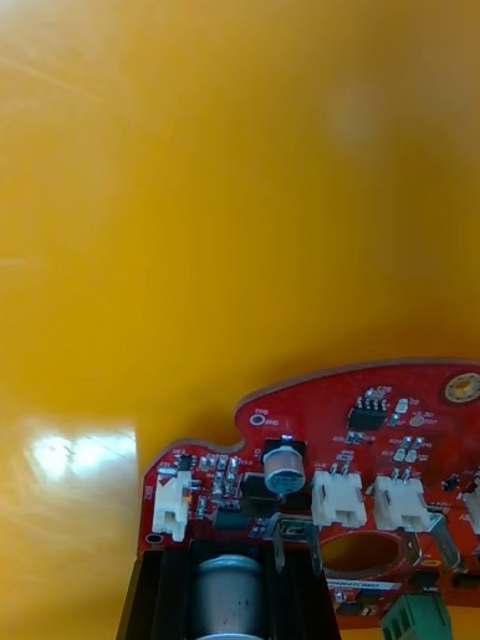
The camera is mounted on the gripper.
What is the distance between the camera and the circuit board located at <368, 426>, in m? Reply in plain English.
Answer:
Looking through the camera, the circuit board located at <368, 426> is about 0.079 m away.
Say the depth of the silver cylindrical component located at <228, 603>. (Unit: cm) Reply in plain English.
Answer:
In this image, the depth of the silver cylindrical component located at <228, 603> is roughly 8.7 cm.
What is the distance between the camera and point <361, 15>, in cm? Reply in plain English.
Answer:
Point <361, 15> has a depth from the camera of 6.3 cm.
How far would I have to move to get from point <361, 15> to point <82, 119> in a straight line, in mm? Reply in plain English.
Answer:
Point <361, 15> and point <82, 119> sit about 38 mm from each other.
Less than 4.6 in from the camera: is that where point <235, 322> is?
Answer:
Yes
